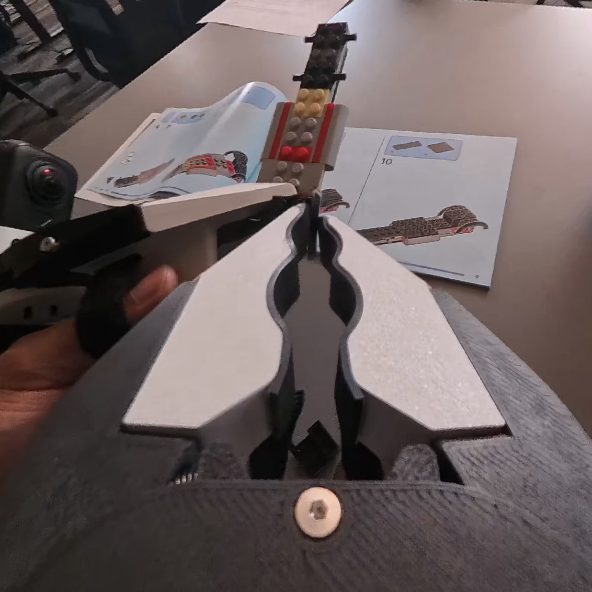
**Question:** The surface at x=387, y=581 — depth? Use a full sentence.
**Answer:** Measured from the camera, the surface at x=387, y=581 is 0.049 metres away.

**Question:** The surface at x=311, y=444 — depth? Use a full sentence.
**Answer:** Measured from the camera, the surface at x=311, y=444 is 0.199 metres away.

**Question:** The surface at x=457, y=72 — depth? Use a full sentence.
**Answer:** Measured from the camera, the surface at x=457, y=72 is 0.308 metres away.

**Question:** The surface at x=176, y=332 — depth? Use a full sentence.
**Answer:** Measured from the camera, the surface at x=176, y=332 is 0.085 metres away.

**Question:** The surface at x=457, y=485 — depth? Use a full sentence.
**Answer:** Measured from the camera, the surface at x=457, y=485 is 0.062 metres away.

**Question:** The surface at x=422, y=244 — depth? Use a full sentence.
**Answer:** Measured from the camera, the surface at x=422, y=244 is 0.240 metres away.

